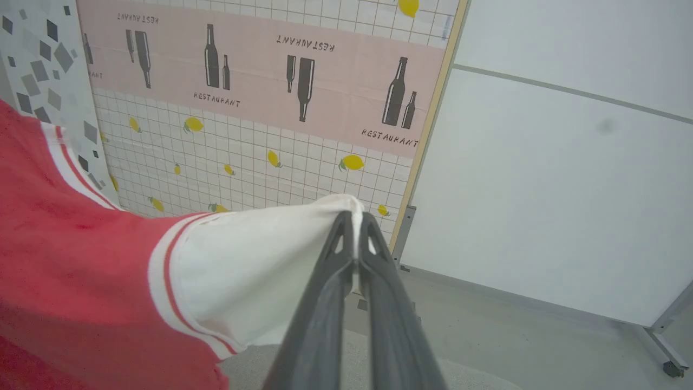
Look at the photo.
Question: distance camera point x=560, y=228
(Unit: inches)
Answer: roughly 38.5 inches

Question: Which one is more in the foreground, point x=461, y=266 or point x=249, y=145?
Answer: point x=249, y=145

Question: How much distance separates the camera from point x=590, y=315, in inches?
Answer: roughly 43.9 inches

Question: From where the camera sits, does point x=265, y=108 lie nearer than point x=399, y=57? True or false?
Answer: false

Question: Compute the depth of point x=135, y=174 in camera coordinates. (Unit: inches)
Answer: roughly 43.7 inches

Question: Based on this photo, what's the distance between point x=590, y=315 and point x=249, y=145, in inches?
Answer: roughly 61.6 inches

